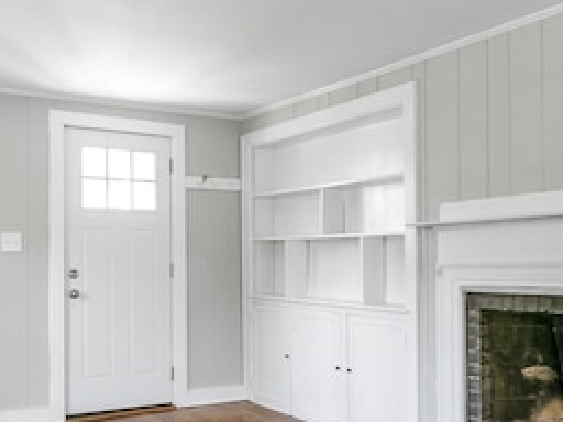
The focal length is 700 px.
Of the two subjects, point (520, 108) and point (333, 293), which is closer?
point (520, 108)

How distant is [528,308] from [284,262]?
244 centimetres

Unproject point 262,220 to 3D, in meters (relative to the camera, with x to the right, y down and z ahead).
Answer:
(-0.16, 0.10, 5.78)

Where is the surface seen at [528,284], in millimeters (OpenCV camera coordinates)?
(1225, 376, 3498)

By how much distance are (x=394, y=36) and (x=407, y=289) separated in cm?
146

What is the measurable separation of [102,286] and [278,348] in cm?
142

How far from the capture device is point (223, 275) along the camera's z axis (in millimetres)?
5707

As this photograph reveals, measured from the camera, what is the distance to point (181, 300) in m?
5.48

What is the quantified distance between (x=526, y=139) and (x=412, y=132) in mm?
775

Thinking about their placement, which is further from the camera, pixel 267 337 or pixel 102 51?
pixel 267 337

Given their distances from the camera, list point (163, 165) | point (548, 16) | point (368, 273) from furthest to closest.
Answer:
point (163, 165)
point (368, 273)
point (548, 16)

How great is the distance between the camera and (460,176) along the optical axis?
394 cm

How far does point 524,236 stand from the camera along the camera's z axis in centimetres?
354

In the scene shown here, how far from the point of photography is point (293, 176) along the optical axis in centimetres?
567

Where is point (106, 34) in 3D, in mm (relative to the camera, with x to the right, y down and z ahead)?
(-934, -926, 3814)

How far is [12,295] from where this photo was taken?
4.80m

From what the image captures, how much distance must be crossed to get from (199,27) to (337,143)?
177cm

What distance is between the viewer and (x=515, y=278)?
11.7 ft

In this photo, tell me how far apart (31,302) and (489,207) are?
10.3 feet

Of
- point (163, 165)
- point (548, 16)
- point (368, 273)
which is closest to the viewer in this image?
point (548, 16)

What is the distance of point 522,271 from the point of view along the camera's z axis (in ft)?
11.6

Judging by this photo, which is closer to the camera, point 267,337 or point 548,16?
point 548,16

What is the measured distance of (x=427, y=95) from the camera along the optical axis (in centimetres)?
418
